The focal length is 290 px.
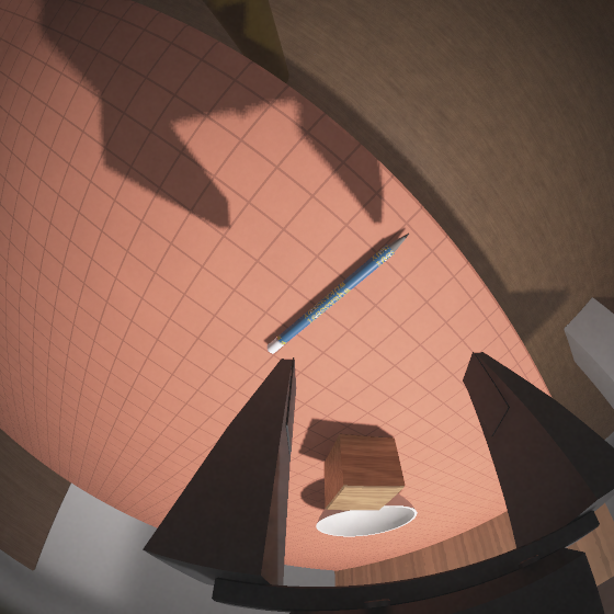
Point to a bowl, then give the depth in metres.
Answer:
(367, 519), 0.330 metres

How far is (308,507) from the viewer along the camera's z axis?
1.124 ft

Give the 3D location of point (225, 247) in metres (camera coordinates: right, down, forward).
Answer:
(-0.048, -0.035, 0.163)

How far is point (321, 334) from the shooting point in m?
0.193

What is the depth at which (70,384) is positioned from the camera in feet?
0.765

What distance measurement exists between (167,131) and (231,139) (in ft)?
0.131

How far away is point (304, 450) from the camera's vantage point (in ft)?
0.861

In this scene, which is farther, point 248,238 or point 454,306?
point 454,306

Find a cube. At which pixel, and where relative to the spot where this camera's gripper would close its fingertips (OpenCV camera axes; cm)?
(362, 473), offset (1.4, 11.3, 10.2)

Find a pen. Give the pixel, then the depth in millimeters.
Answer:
(336, 294), 170 millimeters

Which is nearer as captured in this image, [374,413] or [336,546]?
[374,413]

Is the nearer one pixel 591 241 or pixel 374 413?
pixel 374 413

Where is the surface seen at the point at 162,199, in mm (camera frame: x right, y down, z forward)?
(-85, -64, 148)

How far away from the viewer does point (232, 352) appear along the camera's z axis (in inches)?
7.94

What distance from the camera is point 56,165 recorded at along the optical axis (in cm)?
12.9

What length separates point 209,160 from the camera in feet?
0.454

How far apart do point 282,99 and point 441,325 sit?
0.572 feet

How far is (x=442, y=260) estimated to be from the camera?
0.542 feet

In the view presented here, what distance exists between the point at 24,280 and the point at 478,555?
0.949 metres

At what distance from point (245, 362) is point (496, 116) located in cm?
115.0
